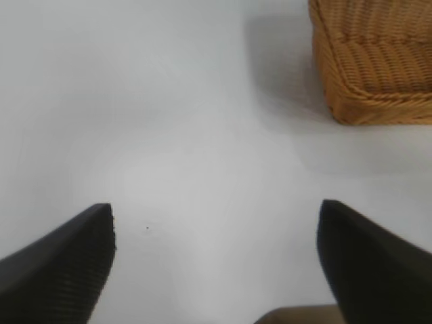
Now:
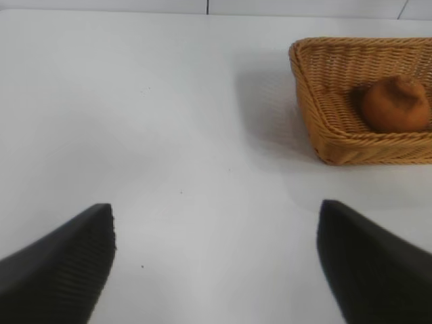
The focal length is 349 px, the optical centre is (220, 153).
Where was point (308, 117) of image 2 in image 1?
[325, 72]
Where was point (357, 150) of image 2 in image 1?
[377, 112]
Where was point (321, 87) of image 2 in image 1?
[341, 35]
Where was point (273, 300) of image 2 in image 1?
[279, 265]
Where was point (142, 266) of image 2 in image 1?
[147, 228]
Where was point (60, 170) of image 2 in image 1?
[59, 126]
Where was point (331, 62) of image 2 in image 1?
[354, 5]
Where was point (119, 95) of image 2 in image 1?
[118, 42]
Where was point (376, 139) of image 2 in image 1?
[400, 101]
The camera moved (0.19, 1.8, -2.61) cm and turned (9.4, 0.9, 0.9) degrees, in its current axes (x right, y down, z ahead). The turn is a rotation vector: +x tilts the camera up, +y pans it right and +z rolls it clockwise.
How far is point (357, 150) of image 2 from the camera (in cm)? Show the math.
In image 1: (377, 112)
Lens distortion: small
Corrected for the turn = (377, 112) rotated by (-9.4, -0.9, -0.9) degrees = (369, 167)
Shift in y = 167 - 150 = 17 px
Pixels from centre = 167 - 153 = 14 px
Depth = (focal length * move down - pixels from centre * move ahead) / shift = (349 * 1.8 - 14 * (-2.61)) / 17 = (628.2 - (-36.54)) / 17 = 664.74 / 17 = 39.1 cm
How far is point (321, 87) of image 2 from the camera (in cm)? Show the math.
In image 1: (341, 35)
Lens distortion: small
Corrected for the turn = (341, 35) rotated by (-9.4, -0.9, -0.9) degrees = (329, 95)
Shift in x = 329 - 321 = 8 px, too small to triangulate
Estimated depth ~ 54.7 cm
